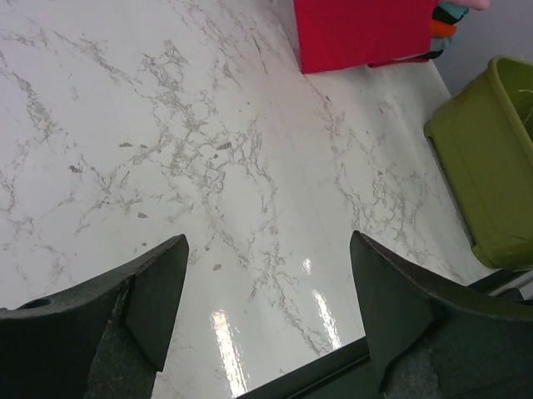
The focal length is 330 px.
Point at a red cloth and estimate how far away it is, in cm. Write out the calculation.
Pixel: (343, 33)
Opposite edges: (299, 36), (430, 36)
Size in pixels = 430 - 299 = 131 px
Real size ≈ 19.7 cm
Distance = focal length × real size / size in pixels = 330 × 19.7 / 131 = 49.6 cm
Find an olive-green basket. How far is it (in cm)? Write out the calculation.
Pixel: (480, 132)
Opposite edges: (478, 76), (478, 258)
Size in pixels = 258 - 76 = 182 px
Real size ≈ 33.1 cm
Distance = focal length × real size / size in pixels = 330 × 33.1 / 182 = 60.0 cm
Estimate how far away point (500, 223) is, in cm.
55.5
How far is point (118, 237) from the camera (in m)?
0.35
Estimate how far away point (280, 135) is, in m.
0.50
